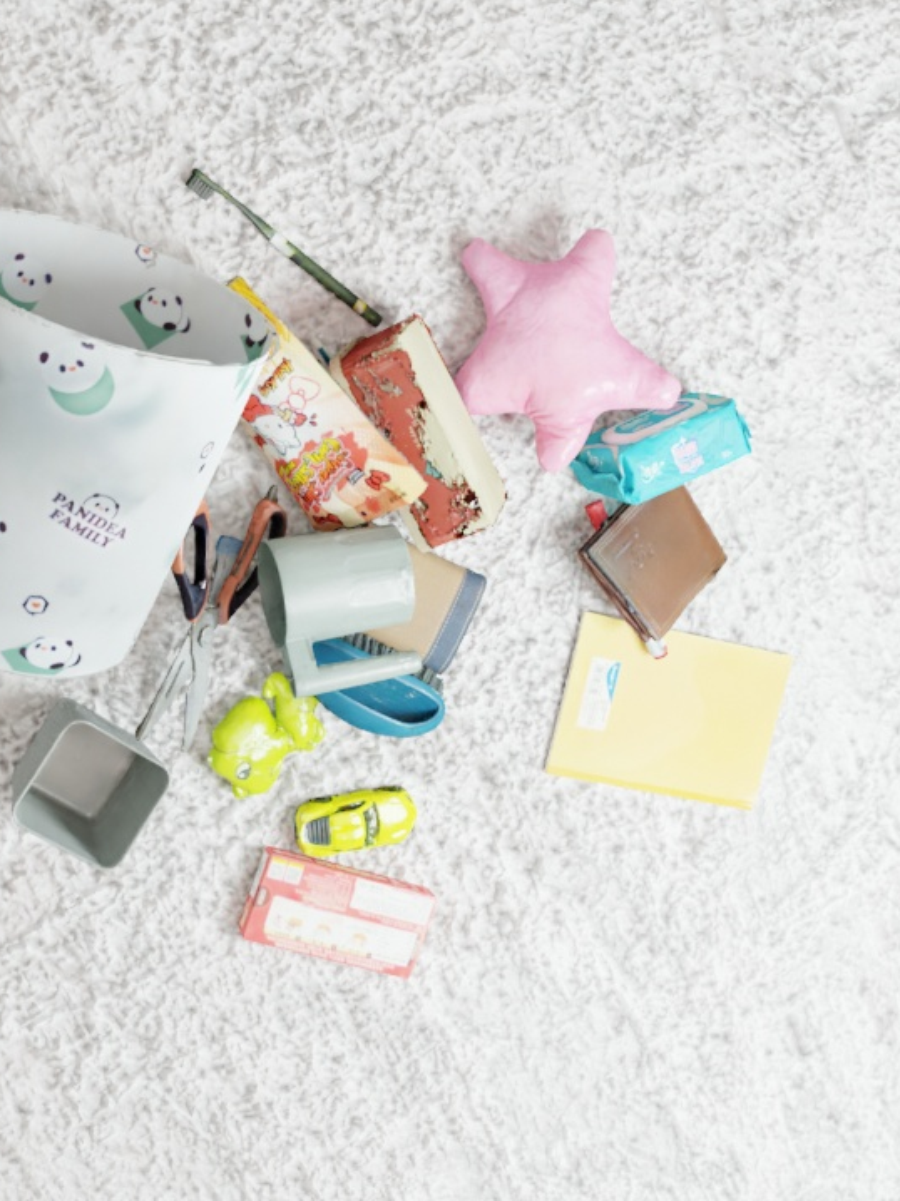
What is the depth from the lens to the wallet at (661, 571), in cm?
127.5
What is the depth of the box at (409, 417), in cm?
117.9
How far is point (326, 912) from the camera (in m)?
1.254
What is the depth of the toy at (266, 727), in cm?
122.5
